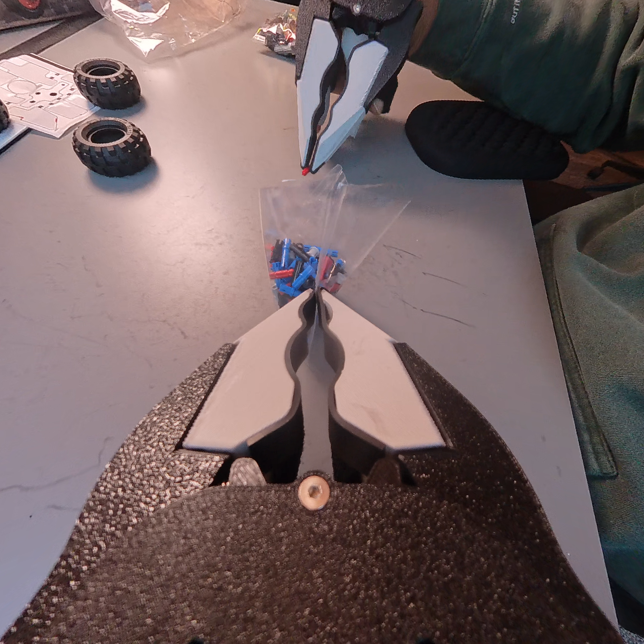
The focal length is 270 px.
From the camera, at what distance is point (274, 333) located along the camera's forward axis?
0.103 m

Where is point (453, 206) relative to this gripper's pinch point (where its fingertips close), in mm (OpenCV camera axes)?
(131, -100, 116)

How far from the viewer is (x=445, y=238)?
0.810ft

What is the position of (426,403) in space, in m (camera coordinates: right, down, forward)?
(0.029, 0.023, 0.075)

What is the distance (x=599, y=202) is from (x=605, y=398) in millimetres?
225

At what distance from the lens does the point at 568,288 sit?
20.9cm

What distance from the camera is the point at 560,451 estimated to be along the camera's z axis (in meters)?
0.168

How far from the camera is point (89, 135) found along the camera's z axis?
0.230 meters

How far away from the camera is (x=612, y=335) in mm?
173

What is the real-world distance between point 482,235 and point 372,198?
109 millimetres

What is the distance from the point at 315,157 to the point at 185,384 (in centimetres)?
23.4

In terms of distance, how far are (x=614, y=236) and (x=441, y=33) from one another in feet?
0.815

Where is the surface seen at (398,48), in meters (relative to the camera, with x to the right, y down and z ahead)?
(0.059, -0.210, 0.207)

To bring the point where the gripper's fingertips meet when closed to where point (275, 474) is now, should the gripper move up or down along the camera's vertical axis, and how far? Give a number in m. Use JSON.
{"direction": "down", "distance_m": 0.098}

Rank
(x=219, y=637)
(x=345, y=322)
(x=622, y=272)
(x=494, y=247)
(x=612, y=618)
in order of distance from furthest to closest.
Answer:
(x=494, y=247), (x=622, y=272), (x=612, y=618), (x=345, y=322), (x=219, y=637)

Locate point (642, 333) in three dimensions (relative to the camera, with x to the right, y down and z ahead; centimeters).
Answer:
(19.2, 0.7, 16.1)

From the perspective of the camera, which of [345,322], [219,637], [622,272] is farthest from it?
[622,272]

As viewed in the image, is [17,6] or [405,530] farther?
[17,6]

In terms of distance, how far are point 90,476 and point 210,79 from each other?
16.84 inches

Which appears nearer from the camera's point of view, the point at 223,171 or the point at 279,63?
the point at 223,171

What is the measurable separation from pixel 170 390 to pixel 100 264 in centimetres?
11.4

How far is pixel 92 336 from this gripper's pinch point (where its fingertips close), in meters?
0.150

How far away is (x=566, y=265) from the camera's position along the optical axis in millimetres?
217

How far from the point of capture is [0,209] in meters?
0.211

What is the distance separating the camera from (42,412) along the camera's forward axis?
0.492 ft

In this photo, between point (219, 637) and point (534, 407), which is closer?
point (219, 637)

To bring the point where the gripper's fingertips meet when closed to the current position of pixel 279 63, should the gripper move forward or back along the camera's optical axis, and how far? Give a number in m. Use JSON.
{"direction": "forward", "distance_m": 0.218}
